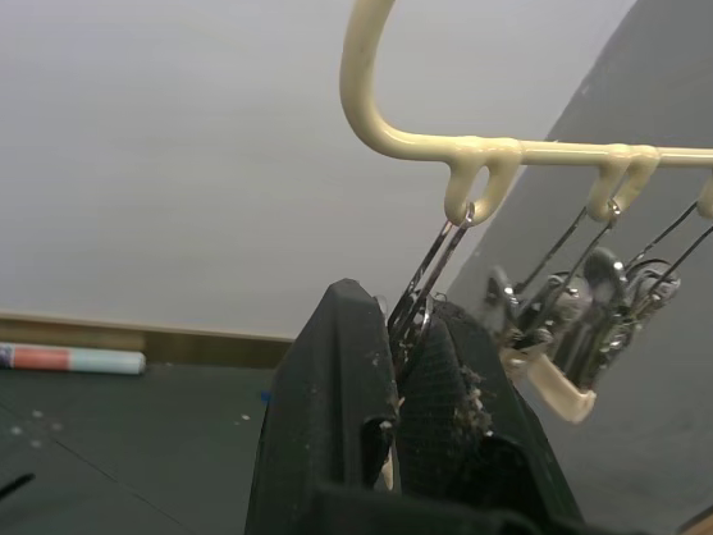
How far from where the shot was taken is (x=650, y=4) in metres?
0.82

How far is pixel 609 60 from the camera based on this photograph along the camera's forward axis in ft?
2.86

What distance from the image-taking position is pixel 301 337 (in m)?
0.08

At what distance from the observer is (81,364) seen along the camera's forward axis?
3.044 feet

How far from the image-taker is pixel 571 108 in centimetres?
93.2

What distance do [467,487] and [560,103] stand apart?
39.70 inches

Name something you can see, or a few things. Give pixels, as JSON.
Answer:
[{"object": "end clip", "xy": [428, 278]}]

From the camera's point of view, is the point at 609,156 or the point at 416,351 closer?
the point at 416,351

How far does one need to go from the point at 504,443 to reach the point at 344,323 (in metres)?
0.03

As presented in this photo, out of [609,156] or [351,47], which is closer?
[351,47]

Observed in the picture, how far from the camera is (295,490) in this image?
0.202 ft

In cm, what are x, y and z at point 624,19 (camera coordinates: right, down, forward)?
(44.4, -41.1, 85.1)

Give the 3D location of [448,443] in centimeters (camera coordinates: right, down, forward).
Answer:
(1.2, 2.4, 6.7)

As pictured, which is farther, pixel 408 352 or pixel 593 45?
pixel 593 45

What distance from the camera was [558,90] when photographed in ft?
3.06

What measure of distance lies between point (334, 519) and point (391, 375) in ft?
0.07

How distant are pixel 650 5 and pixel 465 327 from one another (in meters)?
0.96

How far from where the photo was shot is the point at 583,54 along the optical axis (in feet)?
2.99
